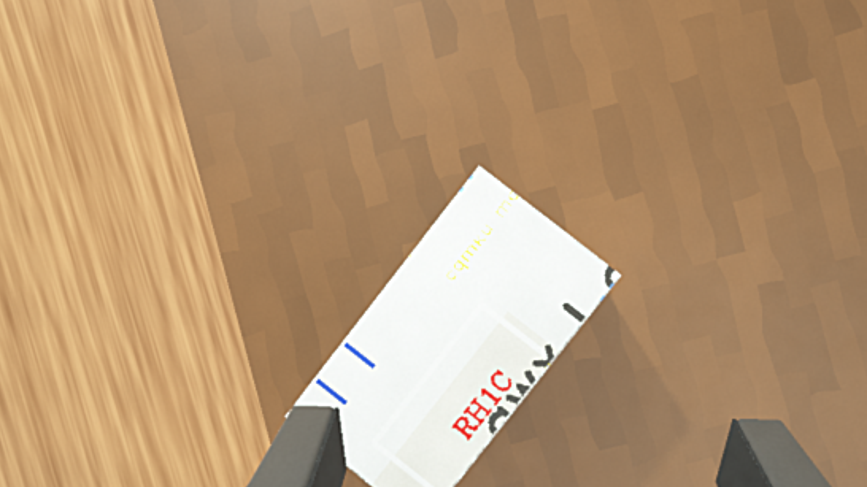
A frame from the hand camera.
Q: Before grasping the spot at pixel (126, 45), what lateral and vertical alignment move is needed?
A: left 14.8 centimetres, then up 6.5 centimetres
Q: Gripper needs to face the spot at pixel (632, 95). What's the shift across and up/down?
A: right 4.1 centimetres, then up 5.0 centimetres
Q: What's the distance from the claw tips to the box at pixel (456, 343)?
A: ~5.0 centimetres
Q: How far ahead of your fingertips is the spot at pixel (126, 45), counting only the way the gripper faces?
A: ~12.9 centimetres
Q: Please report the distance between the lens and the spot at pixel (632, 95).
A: ~20.8 centimetres
